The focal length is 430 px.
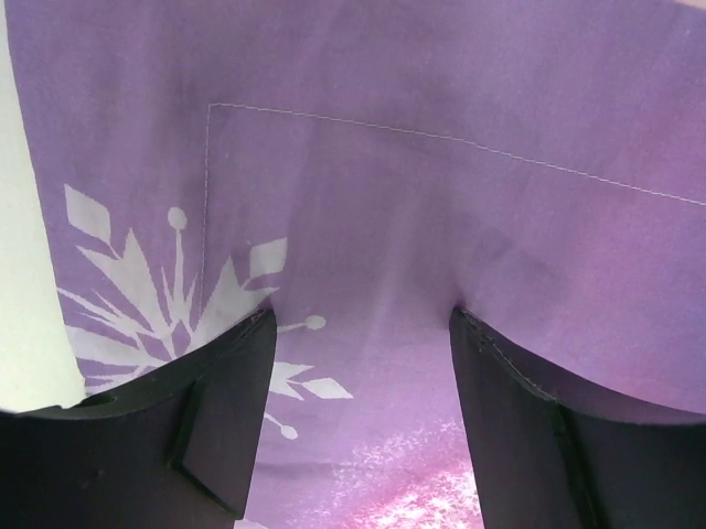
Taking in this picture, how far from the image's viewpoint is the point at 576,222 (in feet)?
0.41

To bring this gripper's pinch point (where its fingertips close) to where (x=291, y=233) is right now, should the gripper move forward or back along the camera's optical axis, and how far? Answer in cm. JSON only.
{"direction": "back", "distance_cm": 1.9}

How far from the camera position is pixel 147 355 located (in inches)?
6.18

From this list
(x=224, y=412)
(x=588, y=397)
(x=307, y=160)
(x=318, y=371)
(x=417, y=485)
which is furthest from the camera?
(x=417, y=485)

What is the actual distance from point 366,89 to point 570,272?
82 millimetres

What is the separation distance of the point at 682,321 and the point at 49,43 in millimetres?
200

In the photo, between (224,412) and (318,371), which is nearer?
(224,412)

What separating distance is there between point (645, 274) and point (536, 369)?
69 mm

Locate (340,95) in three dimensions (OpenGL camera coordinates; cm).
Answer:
(-0.5, 4.4, -11.1)

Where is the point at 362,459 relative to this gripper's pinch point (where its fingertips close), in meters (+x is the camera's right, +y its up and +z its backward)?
(0.001, -0.063, -0.033)

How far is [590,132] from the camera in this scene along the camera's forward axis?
0.370 feet

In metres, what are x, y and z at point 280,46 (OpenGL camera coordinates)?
(-0.019, 0.054, -0.105)

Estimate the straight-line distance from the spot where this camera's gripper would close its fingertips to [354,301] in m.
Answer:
0.01

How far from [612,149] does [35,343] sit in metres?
0.20

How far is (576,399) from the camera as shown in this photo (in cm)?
7.4

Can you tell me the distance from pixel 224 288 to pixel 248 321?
1.7cm

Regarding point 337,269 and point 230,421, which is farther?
point 337,269

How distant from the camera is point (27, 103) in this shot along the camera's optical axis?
11.2 centimetres

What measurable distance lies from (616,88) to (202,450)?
0.13 m

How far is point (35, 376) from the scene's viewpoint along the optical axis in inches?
6.34

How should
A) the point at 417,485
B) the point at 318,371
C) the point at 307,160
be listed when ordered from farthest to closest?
the point at 417,485 > the point at 318,371 > the point at 307,160

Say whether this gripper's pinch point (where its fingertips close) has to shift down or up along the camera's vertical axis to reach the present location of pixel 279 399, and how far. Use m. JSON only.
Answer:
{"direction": "down", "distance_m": 0.033}

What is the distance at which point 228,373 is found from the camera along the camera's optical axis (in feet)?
0.33

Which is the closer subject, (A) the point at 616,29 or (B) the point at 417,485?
(A) the point at 616,29

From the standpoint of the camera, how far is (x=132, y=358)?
15.8cm

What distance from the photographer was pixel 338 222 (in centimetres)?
12.7

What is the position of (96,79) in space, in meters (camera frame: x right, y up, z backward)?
(-0.067, 0.048, -0.110)
